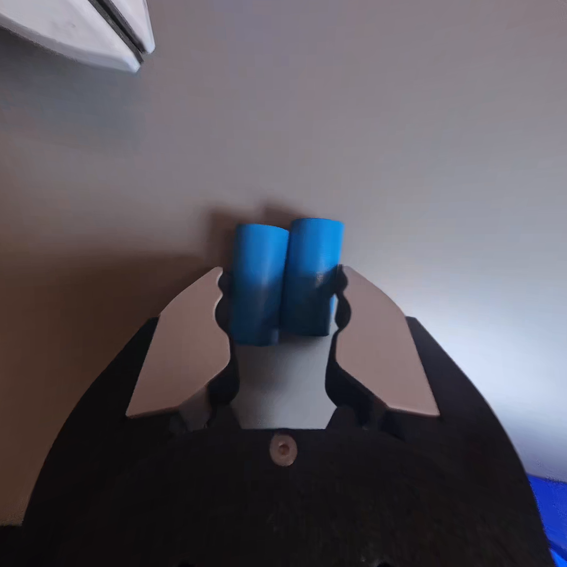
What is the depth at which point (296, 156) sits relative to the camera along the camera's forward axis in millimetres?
146

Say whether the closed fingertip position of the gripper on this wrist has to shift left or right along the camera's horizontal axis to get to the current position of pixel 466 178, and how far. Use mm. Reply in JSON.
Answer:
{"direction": "right", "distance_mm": 118}

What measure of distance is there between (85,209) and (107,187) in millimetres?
18

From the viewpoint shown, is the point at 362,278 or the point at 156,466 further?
the point at 362,278

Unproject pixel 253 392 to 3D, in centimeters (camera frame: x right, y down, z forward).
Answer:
(-1.9, 6.9, 15.1)

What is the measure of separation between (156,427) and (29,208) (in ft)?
0.53

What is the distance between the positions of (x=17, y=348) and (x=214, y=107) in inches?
7.27

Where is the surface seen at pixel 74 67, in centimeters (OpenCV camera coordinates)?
(-11.9, -12.3, 13.5)

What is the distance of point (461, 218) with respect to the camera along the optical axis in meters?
0.15

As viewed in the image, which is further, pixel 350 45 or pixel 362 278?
pixel 350 45

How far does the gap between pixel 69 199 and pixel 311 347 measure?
169 mm

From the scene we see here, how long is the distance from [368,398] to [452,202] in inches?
5.86

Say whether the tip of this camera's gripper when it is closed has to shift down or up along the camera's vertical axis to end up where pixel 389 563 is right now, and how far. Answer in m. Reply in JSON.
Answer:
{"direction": "down", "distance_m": 0.051}

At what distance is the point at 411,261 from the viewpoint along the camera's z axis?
15.3 centimetres

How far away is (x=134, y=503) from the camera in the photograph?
0.139 ft

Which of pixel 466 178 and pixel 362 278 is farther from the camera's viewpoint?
pixel 466 178

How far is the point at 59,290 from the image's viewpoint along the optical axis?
14.1 cm

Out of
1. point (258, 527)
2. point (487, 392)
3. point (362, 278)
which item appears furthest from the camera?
point (487, 392)

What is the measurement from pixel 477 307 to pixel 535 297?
0.135 ft

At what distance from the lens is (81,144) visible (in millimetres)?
138

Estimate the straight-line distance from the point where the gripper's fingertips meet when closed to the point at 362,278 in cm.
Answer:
4.9

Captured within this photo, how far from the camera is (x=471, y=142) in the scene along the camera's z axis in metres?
0.15

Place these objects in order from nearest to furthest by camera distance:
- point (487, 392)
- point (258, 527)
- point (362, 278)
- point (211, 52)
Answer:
point (258, 527)
point (362, 278)
point (211, 52)
point (487, 392)

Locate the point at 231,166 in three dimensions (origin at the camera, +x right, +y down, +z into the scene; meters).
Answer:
(-0.032, -0.071, 0.144)

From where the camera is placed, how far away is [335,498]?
43 millimetres

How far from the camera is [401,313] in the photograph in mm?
92

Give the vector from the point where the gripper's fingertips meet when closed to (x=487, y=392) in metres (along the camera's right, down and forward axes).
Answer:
(0.137, 0.082, 0.016)
